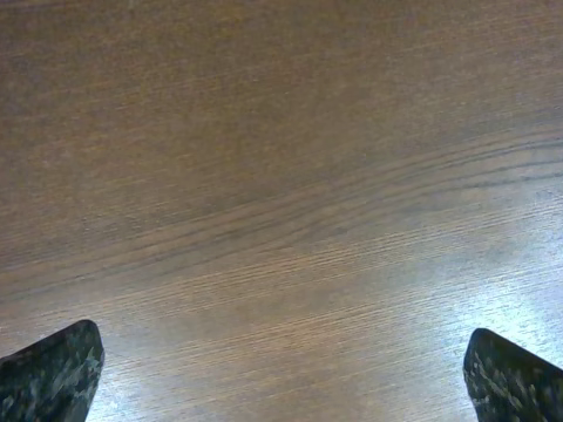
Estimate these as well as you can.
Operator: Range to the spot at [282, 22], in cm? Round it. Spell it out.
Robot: Twenty-three centimetres.
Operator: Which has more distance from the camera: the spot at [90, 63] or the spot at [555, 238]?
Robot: The spot at [555, 238].
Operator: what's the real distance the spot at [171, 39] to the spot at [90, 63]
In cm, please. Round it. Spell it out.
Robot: Five centimetres.
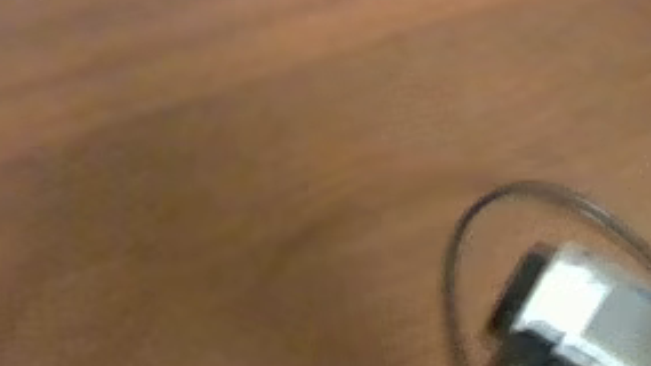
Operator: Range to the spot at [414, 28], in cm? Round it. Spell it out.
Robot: Fifty-one centimetres.
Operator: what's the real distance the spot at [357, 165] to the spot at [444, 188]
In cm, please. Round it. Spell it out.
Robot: Six centimetres.
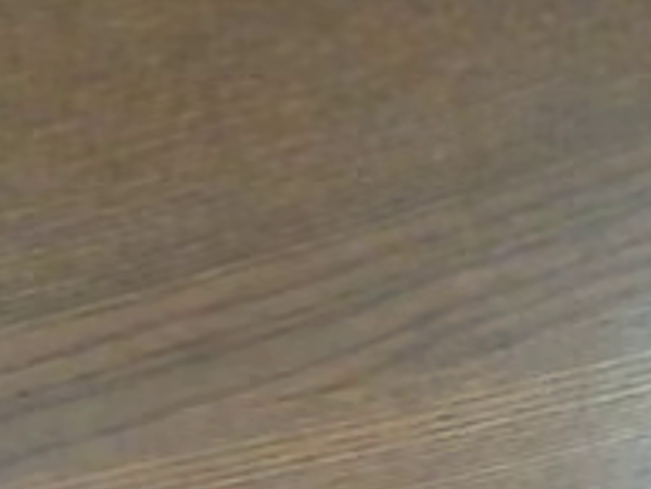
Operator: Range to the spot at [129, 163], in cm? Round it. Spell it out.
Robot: Twenty-five centimetres.
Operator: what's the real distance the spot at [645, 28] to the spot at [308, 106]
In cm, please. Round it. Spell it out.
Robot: Eight centimetres.
